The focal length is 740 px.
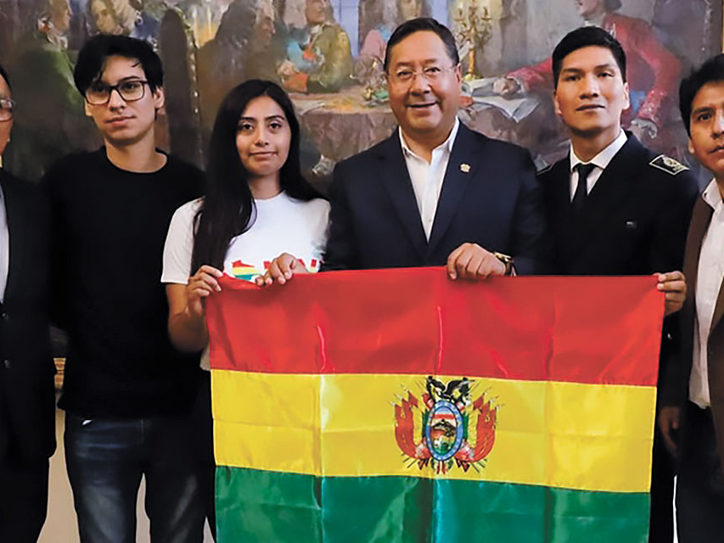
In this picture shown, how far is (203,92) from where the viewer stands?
9.68 feet

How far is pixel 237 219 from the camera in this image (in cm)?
220

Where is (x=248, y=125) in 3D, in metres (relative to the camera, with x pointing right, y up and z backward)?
(-0.33, 0.43, -2.24)

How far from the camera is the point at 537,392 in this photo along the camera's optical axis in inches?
76.0

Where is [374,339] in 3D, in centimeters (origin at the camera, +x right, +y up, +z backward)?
(4, -19, -206)

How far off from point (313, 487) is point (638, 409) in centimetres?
91

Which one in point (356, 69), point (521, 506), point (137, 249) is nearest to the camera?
point (521, 506)

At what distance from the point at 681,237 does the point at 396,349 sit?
88 centimetres

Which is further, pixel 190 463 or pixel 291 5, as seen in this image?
pixel 291 5

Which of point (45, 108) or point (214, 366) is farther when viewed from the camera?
point (45, 108)

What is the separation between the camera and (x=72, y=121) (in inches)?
121

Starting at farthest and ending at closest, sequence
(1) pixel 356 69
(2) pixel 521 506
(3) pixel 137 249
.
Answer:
1. (1) pixel 356 69
2. (3) pixel 137 249
3. (2) pixel 521 506

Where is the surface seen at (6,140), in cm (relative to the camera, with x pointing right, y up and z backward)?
(-108, 40, -238)

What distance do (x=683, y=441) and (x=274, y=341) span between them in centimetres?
118

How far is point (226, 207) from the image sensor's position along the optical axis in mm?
2204

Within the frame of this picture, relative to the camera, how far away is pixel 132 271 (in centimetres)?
233

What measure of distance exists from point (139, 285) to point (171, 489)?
0.64 meters

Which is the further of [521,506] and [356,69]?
[356,69]

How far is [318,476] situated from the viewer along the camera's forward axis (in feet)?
6.81

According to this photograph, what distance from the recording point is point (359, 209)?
2.17 m

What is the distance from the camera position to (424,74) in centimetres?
209

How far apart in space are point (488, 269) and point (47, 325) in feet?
4.49

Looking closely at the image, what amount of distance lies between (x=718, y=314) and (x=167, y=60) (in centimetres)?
222
